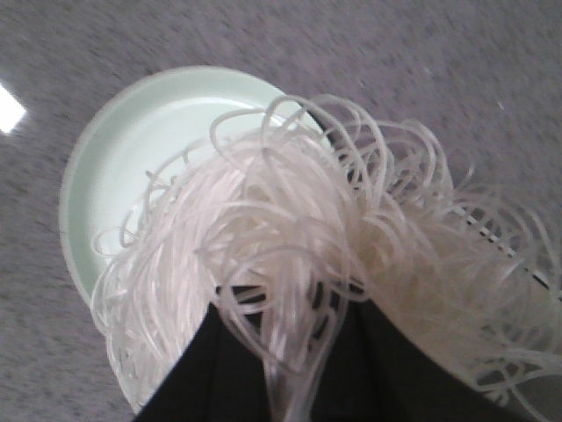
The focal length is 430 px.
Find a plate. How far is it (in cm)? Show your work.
Location: (167, 110)
Edge pixels: (61, 243), (223, 68)
Apparent span = √((223 - 61)² + (243 - 68)²) = 238 px
True span ≈ 15.2 cm
Distance from the camera = focal length · true span / apparent span = 430 · 15.2 / 238 = 27.5 cm
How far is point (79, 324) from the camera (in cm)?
28.5
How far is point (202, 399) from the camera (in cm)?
8.2
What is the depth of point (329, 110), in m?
0.296
